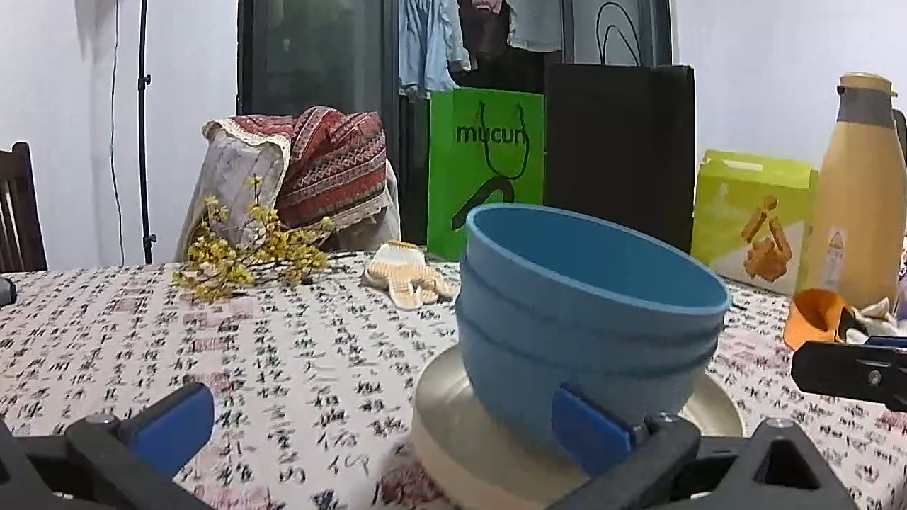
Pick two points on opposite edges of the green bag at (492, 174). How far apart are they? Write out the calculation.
Physical size: about 19.4 cm
Opposite edges: (428, 173), (543, 175)
Size in pixels = sqrt((543 - 428)^2 + (175 - 173)^2) = 115 px
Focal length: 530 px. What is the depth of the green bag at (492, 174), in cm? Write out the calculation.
Depth = focal length * physical size / size in pixels = 530 * 19.4 / 115 = 89.4 cm
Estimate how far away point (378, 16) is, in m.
2.261
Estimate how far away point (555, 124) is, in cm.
84.2
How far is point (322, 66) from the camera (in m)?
2.249
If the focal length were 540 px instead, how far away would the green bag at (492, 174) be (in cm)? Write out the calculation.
Depth = focal length * physical size / size in pixels = 540 * 19.4 / 115 = 91.1 cm
